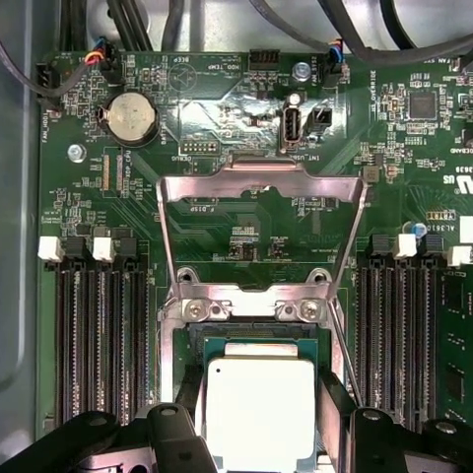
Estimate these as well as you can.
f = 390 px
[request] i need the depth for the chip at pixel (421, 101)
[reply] Approximately 16.5 cm
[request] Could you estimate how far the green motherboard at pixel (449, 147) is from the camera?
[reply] Approximately 16.5 cm
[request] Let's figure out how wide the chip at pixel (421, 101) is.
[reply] Approximately 1.1 cm
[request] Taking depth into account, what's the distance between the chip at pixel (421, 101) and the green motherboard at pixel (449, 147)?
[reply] Approximately 2.3 cm
